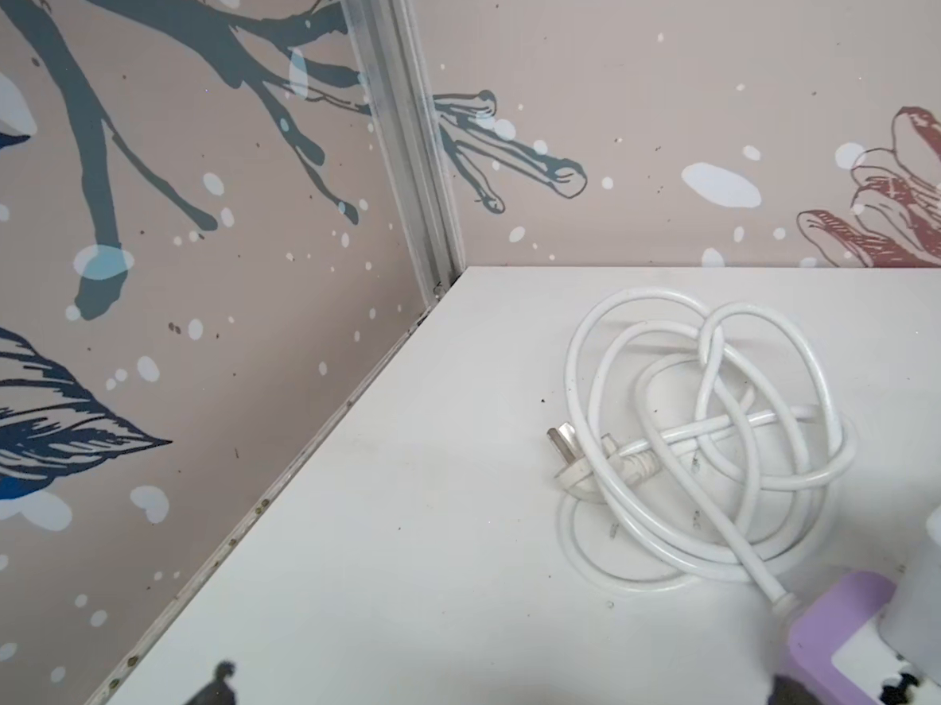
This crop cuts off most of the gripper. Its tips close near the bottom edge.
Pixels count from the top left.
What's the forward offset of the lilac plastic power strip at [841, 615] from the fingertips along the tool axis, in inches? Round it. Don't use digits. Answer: three inches
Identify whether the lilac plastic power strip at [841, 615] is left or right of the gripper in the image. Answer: right
